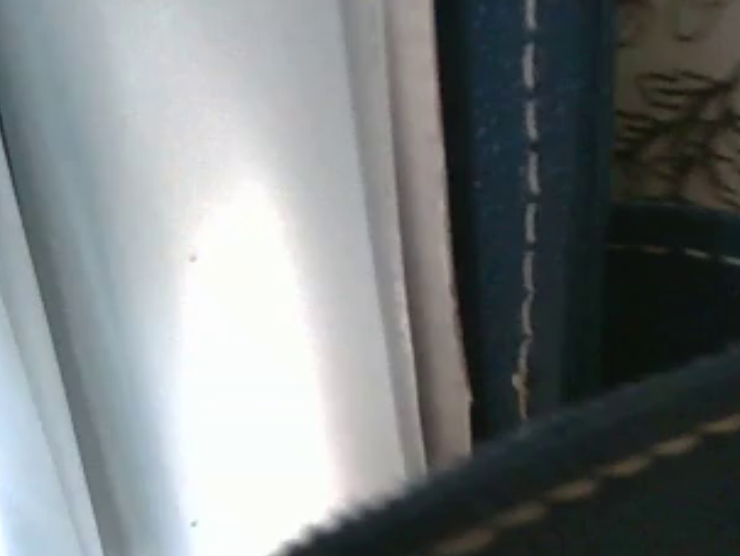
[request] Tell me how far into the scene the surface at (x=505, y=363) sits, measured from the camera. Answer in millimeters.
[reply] 59
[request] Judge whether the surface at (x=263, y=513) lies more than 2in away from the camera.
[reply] Yes.
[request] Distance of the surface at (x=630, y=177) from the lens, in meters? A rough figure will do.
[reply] 0.07
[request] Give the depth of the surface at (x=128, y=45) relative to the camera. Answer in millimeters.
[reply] 80
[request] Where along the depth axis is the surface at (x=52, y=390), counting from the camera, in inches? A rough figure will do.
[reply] 4
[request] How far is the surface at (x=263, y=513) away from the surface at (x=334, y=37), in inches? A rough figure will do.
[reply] 2
